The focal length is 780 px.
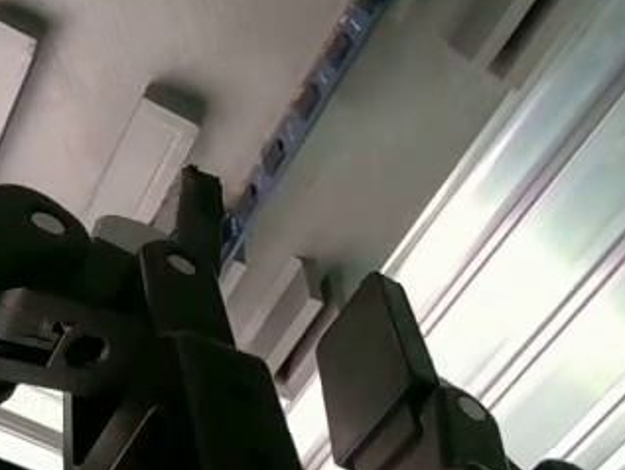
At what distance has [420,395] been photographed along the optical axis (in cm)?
13.2

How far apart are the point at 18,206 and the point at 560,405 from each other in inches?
9.22

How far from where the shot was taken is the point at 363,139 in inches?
9.13

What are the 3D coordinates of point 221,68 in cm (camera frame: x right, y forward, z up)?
(-2.5, 21.8, 4.5)

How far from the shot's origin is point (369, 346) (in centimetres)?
14.9

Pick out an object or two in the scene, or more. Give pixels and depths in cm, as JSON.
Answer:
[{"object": "ram", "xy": [330, 64], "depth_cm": 20.8}]

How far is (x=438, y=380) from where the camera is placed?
0.442 feet

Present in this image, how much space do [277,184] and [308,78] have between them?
0.100 ft

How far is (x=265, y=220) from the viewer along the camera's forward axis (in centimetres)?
23.9

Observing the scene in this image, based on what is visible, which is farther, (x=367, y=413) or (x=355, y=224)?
(x=355, y=224)

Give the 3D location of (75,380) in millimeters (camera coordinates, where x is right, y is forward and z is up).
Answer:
(-33, 104, -20)

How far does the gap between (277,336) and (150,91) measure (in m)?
0.080

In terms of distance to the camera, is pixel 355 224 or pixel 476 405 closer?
pixel 476 405

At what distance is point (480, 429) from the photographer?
125mm

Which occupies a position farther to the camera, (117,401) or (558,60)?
(558,60)

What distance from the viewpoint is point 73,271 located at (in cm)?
10.5

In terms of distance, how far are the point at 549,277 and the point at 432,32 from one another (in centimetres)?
9.3

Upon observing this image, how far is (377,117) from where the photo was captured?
0.753ft
